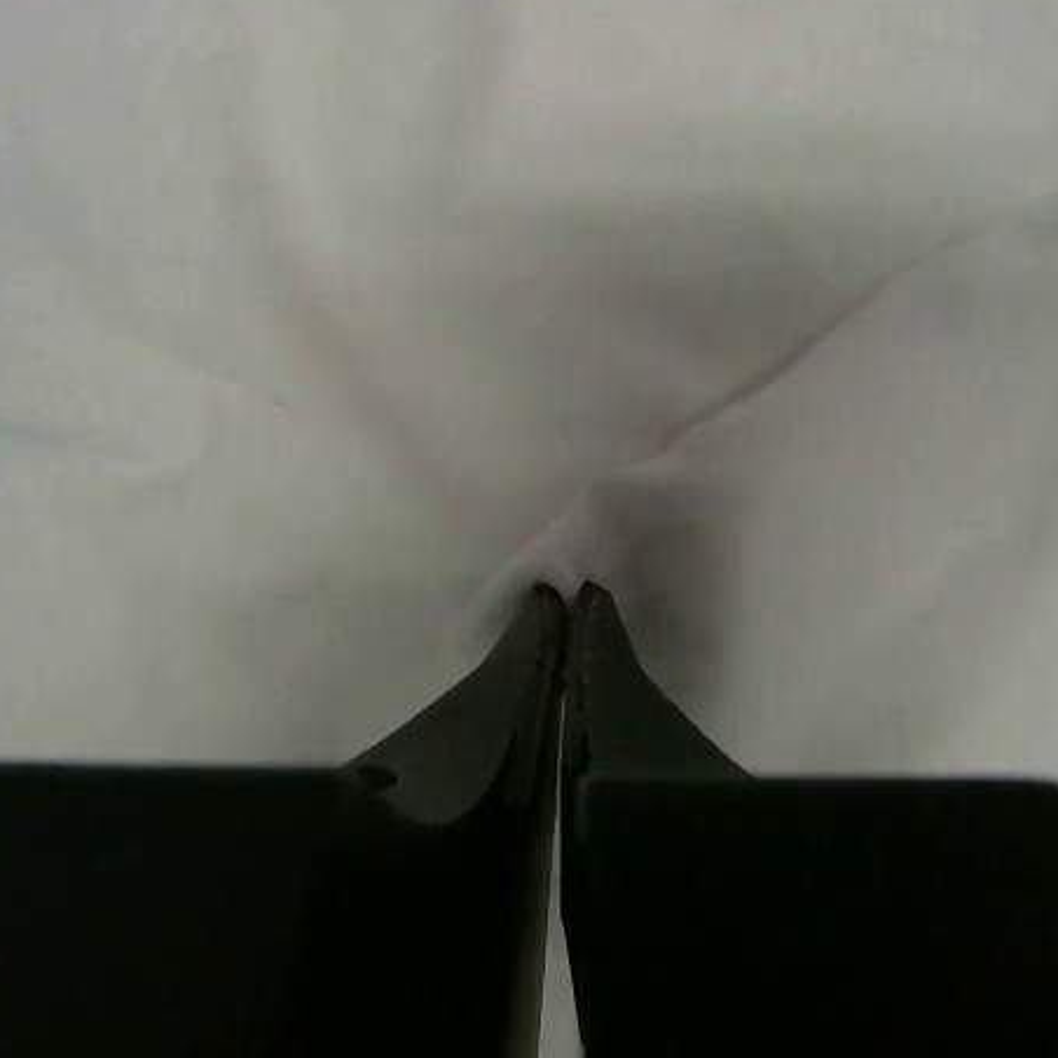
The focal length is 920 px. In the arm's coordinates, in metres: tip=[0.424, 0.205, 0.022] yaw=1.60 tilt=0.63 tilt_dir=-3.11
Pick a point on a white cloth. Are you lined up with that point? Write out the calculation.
White cloth: at (572, 567)
Spot straight below the gripper: (574, 602)
Offset right in the image ≈ -0.001 m
Offset up in the image ≈ 0.006 m
Image right, in the arm's axes = (cos(yaw), sin(yaw)) = (cos(1.60), sin(1.60)) = (-0.029, 1.000)
Image up, in the arm's axes = (-sin(yaw), cos(yaw)) = (-1.000, -0.029)
Move = offset right × image right + offset up × image up = -0.001 × (-0.029, 1.000) + 0.006 × (-1.000, -0.029) = (-0.006, -0.001) m
New position = tip + move = (0.424, 0.205) + (-0.006, -0.001) = (0.418, 0.204) m
Length of the move = √((-0.006)² + (-0.001)²) = 0.006 m
Lined up (within 0.02 m)? 0.006 < 0.02, so yes
